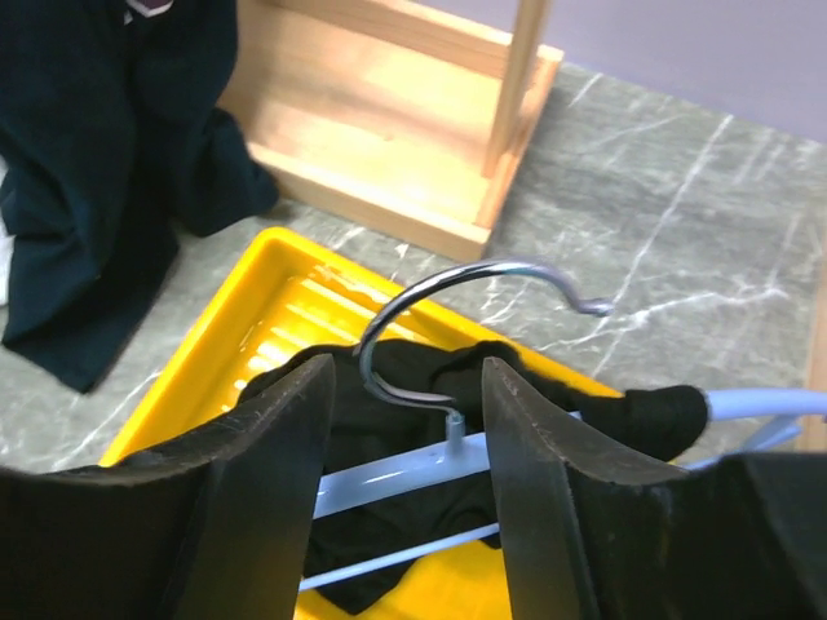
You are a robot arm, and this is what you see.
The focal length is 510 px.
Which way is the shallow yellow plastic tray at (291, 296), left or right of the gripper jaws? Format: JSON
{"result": "left"}
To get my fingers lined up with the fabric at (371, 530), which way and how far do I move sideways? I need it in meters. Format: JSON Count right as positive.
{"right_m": -0.034}
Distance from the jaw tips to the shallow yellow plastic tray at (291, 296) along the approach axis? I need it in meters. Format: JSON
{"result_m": 0.226}
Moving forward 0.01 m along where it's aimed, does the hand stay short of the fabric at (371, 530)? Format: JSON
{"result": true}
